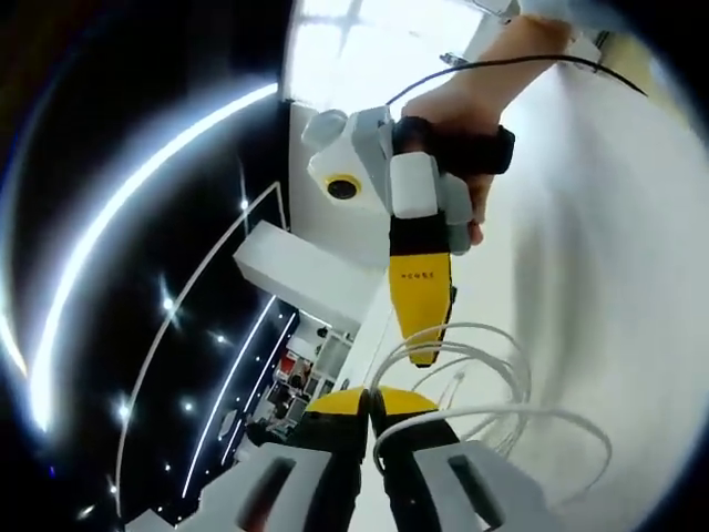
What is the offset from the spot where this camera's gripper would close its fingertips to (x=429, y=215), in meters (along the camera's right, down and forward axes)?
(0.030, -0.078, -0.030)

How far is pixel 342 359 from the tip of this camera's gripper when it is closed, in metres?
2.12

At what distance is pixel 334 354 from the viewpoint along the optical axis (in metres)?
2.11

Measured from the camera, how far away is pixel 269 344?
4.61 m

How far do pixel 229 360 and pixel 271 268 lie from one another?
2619 millimetres

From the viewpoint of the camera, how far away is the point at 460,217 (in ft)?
0.36

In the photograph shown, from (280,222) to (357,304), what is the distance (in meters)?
2.19

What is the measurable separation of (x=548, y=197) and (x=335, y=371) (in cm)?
216.2

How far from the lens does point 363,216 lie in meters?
3.23

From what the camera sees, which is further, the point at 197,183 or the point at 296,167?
the point at 296,167

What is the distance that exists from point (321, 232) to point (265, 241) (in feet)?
4.03

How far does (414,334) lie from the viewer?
0.312 feet

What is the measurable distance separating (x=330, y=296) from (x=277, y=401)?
2595 millimetres

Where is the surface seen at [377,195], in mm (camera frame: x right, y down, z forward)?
(8, -62, 164)

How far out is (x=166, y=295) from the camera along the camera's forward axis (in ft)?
6.55

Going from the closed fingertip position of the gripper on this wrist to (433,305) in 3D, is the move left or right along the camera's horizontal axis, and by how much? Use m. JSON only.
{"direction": "right", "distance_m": 0.030}

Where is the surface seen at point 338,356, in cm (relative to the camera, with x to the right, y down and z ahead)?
(-25.9, 72.0, 211.6)

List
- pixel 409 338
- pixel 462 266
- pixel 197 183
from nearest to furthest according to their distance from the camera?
pixel 409 338
pixel 462 266
pixel 197 183

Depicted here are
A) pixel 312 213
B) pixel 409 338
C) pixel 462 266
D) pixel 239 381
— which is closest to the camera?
pixel 409 338

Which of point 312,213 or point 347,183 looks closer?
point 347,183

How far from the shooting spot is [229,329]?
364.8cm

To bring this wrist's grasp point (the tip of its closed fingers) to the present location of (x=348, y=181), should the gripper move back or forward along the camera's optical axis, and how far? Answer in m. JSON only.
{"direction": "forward", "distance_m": 0.033}

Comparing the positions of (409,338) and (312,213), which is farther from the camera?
(312,213)

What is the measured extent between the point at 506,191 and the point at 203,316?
3.72 m

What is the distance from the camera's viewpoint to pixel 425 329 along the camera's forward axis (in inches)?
3.70

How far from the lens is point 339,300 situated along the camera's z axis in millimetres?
2722

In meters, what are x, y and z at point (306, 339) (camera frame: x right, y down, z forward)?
(-1.287, 1.293, 4.834)
